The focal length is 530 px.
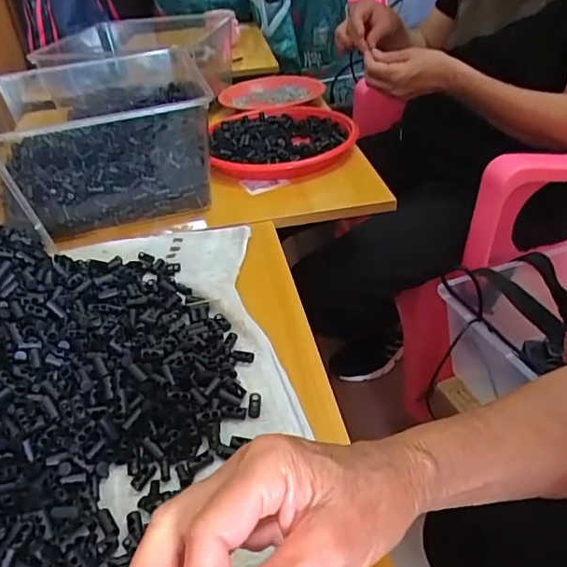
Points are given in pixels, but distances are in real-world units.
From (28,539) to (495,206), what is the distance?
0.642 metres

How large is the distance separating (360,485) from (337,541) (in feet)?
0.089

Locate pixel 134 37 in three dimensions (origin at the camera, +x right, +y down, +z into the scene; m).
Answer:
(-0.359, -0.594, 1.258)

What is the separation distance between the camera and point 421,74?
0.743 metres

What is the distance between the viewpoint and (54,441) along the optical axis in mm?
371

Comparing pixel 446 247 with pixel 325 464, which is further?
pixel 446 247

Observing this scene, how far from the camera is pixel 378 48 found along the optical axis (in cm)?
76.2

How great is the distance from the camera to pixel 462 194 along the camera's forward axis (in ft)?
2.710

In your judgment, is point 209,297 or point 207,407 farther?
point 209,297

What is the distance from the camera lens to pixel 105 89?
99.3cm

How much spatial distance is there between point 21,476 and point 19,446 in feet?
0.069

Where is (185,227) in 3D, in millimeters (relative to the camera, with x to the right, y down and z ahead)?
(-121, -69, 646)

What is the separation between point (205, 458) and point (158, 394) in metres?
0.058

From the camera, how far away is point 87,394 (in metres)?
0.380

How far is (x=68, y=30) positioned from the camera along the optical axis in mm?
1119

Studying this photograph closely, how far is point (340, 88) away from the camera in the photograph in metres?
1.311

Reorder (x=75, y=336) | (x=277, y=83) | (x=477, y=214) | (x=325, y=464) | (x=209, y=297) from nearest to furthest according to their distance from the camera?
(x=325, y=464) → (x=75, y=336) → (x=209, y=297) → (x=477, y=214) → (x=277, y=83)

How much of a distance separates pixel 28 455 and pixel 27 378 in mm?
57

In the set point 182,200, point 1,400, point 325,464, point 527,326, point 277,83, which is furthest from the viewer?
point 277,83

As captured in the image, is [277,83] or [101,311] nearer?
[101,311]

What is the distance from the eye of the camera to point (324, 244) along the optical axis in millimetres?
799

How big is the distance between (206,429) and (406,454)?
16.6 centimetres

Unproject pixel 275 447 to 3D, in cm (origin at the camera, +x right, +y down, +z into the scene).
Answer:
(-0.4, 7.4, 24.2)
